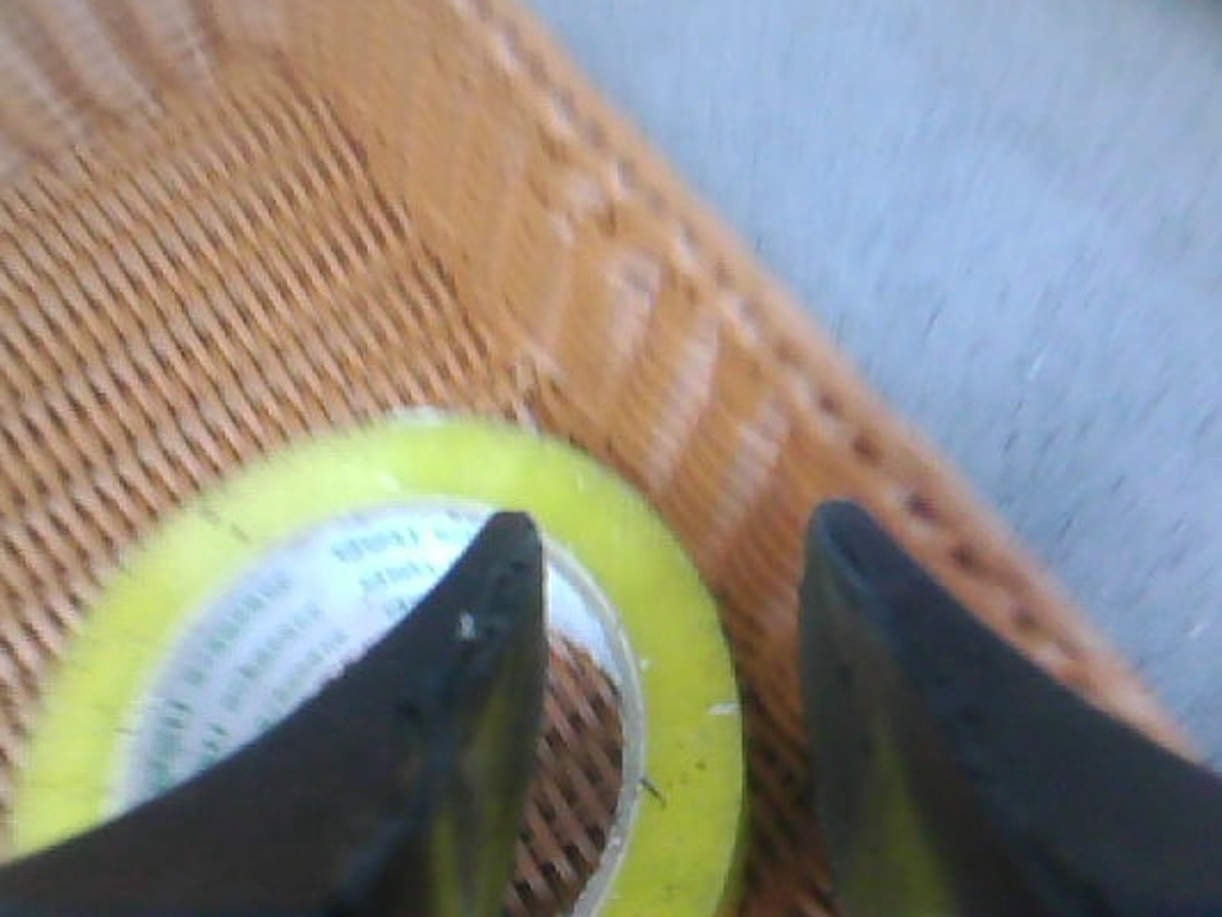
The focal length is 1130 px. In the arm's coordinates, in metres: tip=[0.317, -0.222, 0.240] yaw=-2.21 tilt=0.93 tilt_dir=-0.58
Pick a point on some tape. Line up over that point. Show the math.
Tape: at (265, 584)
Going straight down, the gripper lands at: (676, 767)
Gap right in the picture ≈ -0.070 m
Gap up in the picture ≈ 0.030 m
Picture right, in the arm's axes = (cos(yaw), sin(yaw)) = (cos(-2.21), sin(-2.21)) = (-0.597, -0.803)
Picture up, in the arm's axes = (-sin(yaw), cos(yaw)) = (0.803, -0.597)
Move = gap right × picture right + gap up × picture up = -0.070 × (-0.597, -0.803) + 0.030 × (0.803, -0.597) = (0.066, 0.038) m
New position = tip + move = (0.317, -0.222) + (0.066, 0.038) = (0.383, -0.184) m
Distance to move = √(0.066² + 0.038²) = 0.076 m
Lined up already (within 0.02 m)? 0.076 ≥ 0.02, so no
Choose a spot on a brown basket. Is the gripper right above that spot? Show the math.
Brown basket: at (272, 182)
Going straight down, the gripper lands at: (676, 767)
Gap right in the picture ≈ -0.108 m
Gap up in the picture ≈ 0.154 m
Picture right, in the arm's axes = (cos(yaw), sin(yaw)) = (cos(-2.21), sin(-2.21)) = (-0.597, -0.803)
Picture up, in the arm's axes = (-sin(yaw), cos(yaw)) = (0.803, -0.597)
Move = gap right × picture right + gap up × picture up = -0.108 × (-0.597, -0.803) + 0.154 × (0.803, -0.597) = (0.188, -0.005) m
New position = tip + move = (0.317, -0.222) + (0.188, -0.005) = (0.505, -0.227) m
Distance to move = √(0.188² + (-0.005)²) = 0.188 m
Lined up (within 0.02 m)? 0.188 ≥ 0.02, so no
